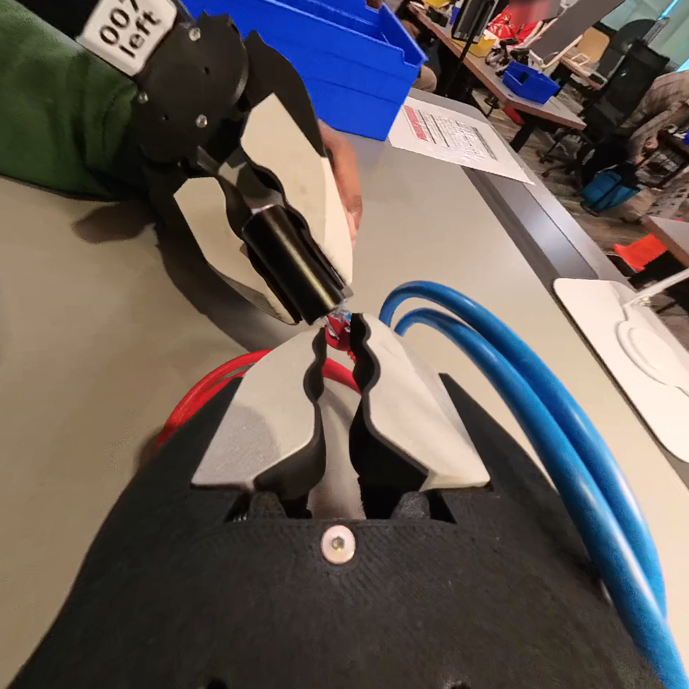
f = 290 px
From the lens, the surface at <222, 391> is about 0.088 meters away.
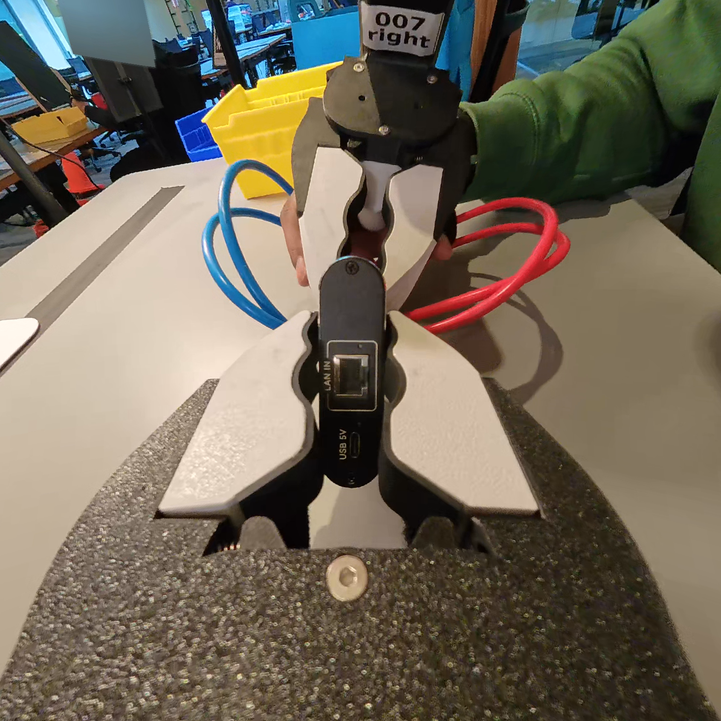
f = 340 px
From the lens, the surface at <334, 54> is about 0.773 meters away.
